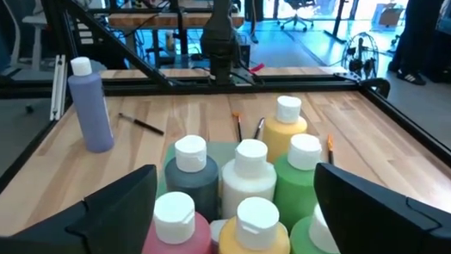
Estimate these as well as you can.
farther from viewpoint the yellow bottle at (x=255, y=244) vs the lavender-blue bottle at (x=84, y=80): lavender-blue bottle
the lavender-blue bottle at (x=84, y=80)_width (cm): 4.7
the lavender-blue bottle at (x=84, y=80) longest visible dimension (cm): 16.7
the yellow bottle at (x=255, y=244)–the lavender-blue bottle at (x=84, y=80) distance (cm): 37.4
